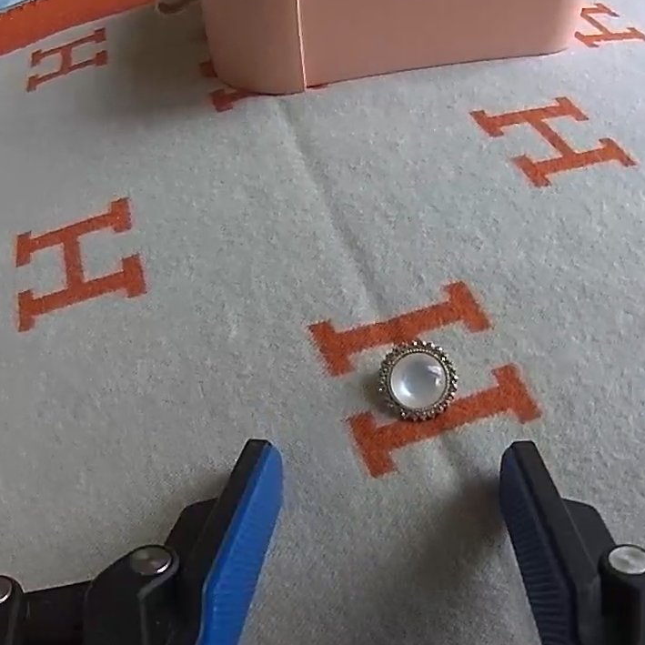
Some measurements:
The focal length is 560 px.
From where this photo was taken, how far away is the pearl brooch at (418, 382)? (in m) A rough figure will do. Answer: Estimated at 0.14 meters.
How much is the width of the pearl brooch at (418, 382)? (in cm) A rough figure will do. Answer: I'd say 2 centimeters.
